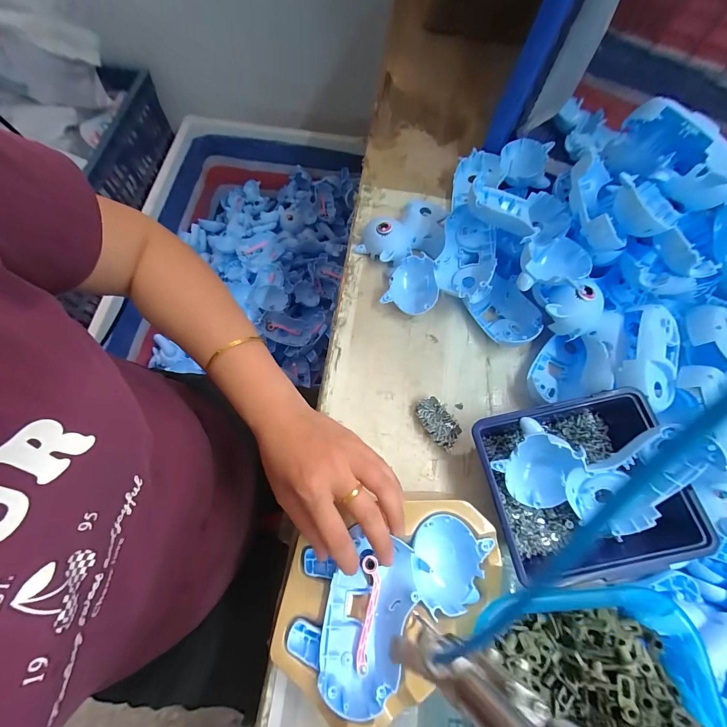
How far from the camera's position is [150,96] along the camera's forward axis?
102.8 centimetres

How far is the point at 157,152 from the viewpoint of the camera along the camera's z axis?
109.2 cm

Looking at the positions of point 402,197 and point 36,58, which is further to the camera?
point 36,58

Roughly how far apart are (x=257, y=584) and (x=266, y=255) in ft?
2.486

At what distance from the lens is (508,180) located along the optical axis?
1.487 ft

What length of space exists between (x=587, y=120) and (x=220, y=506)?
744 mm

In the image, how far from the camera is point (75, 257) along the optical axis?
0.221 metres

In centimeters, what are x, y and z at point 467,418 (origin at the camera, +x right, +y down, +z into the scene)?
(11.9, 6.3, 36.6)

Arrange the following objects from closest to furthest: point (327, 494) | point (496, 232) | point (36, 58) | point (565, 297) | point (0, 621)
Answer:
1. point (0, 621)
2. point (327, 494)
3. point (565, 297)
4. point (496, 232)
5. point (36, 58)

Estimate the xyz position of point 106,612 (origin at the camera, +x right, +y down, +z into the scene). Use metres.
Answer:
(-0.154, 0.149, 0.191)

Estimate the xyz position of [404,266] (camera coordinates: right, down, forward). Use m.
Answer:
(0.051, -0.122, 0.401)

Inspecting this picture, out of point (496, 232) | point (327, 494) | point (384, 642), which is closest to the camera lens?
point (327, 494)

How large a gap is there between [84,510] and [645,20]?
3.714ft

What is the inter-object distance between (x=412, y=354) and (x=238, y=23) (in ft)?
2.091

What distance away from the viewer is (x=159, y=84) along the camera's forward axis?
99.1 centimetres

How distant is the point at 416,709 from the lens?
0.896ft

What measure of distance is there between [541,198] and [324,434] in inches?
14.34

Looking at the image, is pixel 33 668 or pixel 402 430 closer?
pixel 33 668

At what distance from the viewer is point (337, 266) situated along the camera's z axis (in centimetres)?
85.1

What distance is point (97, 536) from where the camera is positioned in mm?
168

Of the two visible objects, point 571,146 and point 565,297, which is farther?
point 571,146

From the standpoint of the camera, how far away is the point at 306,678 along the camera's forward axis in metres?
0.245

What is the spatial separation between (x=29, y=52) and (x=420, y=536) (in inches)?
52.71
